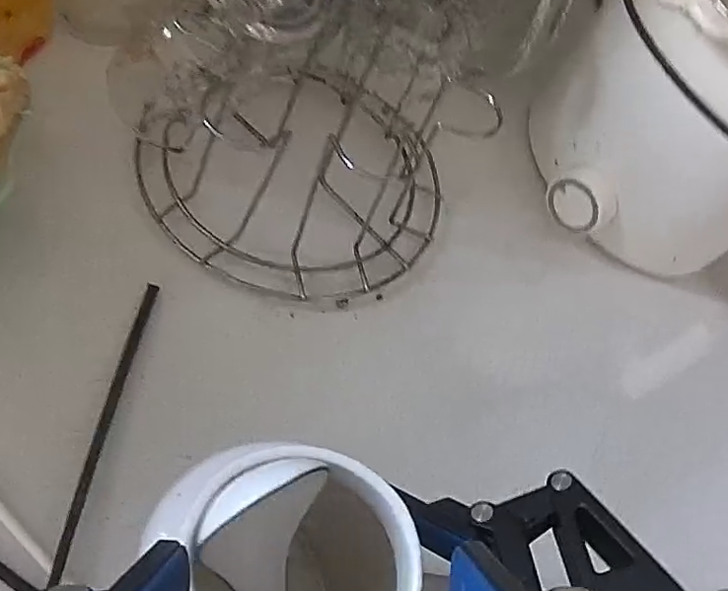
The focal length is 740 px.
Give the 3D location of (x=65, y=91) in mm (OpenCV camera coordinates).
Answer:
(-164, -118, 382)

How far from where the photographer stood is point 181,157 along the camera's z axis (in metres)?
0.38

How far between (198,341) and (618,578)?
0.21 m

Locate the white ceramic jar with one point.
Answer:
(289, 566)

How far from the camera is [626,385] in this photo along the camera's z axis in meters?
0.41

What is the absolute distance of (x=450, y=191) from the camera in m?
0.43

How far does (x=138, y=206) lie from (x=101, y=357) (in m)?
0.09

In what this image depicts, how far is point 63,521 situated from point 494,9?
334 millimetres

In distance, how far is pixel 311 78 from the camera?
1.414ft

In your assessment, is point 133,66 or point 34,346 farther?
point 133,66

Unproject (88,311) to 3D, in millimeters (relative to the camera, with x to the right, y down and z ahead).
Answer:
(-128, 5, 329)

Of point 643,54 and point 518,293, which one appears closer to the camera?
point 643,54

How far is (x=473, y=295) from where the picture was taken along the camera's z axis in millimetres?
405

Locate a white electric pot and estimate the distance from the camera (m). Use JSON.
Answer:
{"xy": [689, 103], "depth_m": 0.347}

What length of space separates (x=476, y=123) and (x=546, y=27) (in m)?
0.09

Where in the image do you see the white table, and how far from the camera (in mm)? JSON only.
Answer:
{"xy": [521, 399], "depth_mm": 385}

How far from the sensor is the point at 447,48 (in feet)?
1.22

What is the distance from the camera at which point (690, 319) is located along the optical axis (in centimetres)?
45.9

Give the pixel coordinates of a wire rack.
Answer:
(294,201)

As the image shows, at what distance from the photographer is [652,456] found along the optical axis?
39.8 cm

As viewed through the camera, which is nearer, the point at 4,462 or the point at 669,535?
the point at 4,462
